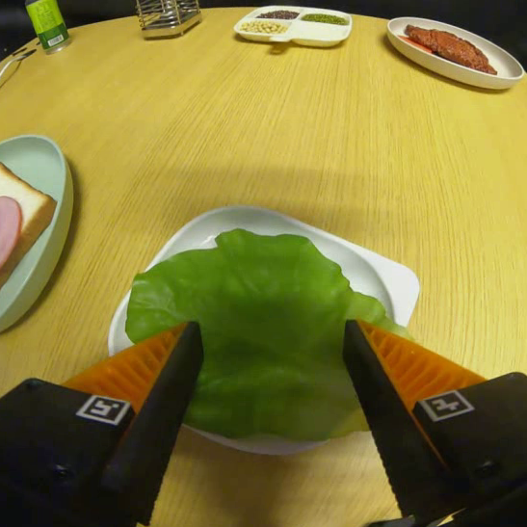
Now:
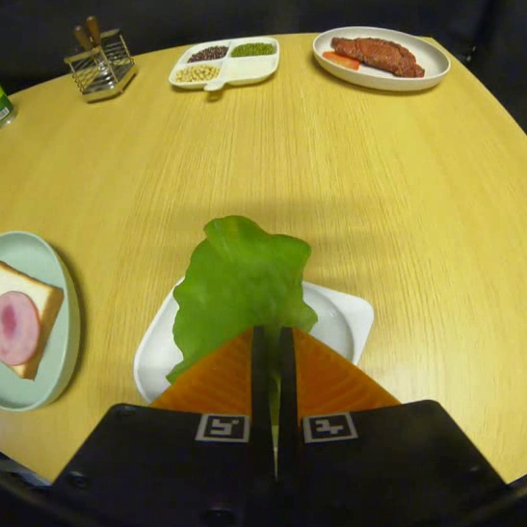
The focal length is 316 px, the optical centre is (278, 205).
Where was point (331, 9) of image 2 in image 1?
[408, 2]
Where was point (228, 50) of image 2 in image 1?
[299, 15]
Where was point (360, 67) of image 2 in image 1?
[433, 55]
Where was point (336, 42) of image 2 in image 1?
[410, 29]
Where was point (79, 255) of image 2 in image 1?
[91, 171]
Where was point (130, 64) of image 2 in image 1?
[196, 12]
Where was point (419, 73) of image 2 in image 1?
[492, 72]
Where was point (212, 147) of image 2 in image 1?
[267, 93]
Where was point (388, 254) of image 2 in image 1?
[440, 235]
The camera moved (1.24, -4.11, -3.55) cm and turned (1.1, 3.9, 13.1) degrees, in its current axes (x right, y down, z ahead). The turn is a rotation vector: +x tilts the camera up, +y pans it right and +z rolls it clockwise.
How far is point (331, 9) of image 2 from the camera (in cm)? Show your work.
Same point in image 1: (408, 2)
Lens distortion: too large to triangulate
Depth ≈ 51.4 cm
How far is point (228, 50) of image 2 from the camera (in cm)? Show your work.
Same point in image 1: (299, 15)
Lens distortion: too large to triangulate
Depth ≈ 44.1 cm
